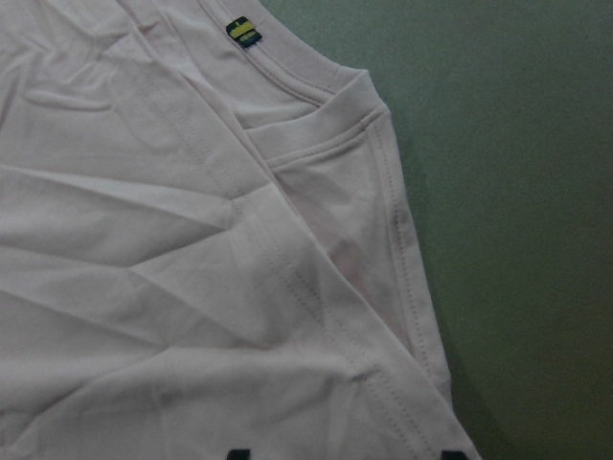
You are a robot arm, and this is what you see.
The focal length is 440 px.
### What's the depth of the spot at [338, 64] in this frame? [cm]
20.9

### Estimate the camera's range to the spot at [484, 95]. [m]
0.195

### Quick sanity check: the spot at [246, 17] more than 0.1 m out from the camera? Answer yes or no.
yes

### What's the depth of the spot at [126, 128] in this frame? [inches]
8.3

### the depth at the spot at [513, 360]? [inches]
6.4

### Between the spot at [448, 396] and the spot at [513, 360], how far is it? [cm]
2.8

